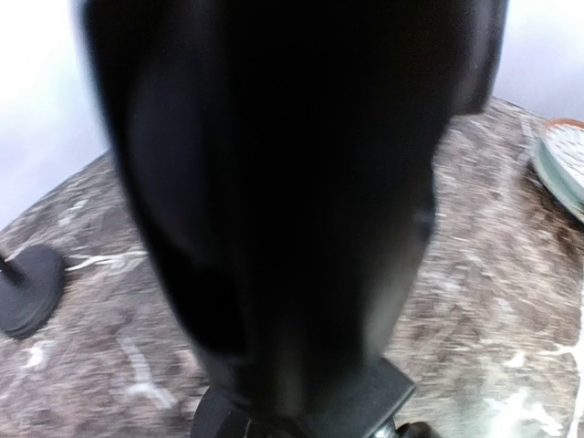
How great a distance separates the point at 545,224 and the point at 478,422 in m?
0.21

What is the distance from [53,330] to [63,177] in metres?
0.28

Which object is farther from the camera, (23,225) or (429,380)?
(23,225)

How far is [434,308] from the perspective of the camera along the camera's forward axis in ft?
0.67

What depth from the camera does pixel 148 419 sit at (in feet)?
0.55

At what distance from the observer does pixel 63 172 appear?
15.44 inches

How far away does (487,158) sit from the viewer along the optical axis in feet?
1.04

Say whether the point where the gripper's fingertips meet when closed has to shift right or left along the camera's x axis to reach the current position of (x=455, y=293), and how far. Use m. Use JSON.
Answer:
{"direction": "right", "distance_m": 0.128}

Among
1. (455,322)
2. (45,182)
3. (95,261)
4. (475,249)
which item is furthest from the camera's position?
(45,182)

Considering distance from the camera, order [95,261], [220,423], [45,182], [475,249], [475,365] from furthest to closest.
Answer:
[45,182] > [95,261] > [475,249] > [475,365] > [220,423]

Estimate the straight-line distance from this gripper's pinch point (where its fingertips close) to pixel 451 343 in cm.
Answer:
14.9

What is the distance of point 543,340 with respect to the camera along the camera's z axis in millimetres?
168

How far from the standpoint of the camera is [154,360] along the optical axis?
197 millimetres

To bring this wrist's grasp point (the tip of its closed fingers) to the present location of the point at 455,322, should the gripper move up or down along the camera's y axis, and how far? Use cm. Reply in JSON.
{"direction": "down", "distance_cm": 2.0}

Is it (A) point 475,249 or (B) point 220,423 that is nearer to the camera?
(B) point 220,423

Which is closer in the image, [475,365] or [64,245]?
[475,365]

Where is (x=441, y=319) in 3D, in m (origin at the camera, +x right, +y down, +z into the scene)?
(0.112, 0.071, 0.198)

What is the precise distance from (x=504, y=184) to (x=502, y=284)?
5.32 inches

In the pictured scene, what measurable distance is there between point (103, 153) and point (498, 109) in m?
0.64

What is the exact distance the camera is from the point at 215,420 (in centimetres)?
6.7

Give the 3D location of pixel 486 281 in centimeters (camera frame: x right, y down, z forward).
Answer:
(16.2, 4.9, 21.2)

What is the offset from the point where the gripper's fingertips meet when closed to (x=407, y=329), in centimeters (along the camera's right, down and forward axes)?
(8.3, 2.2, 10.5)

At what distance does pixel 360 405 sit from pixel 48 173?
1.623 ft

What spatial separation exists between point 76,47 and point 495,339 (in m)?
0.56

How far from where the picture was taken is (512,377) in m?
0.16

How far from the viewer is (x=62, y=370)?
0.19 m

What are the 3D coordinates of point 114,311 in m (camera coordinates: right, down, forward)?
(-0.141, 0.076, 0.226)
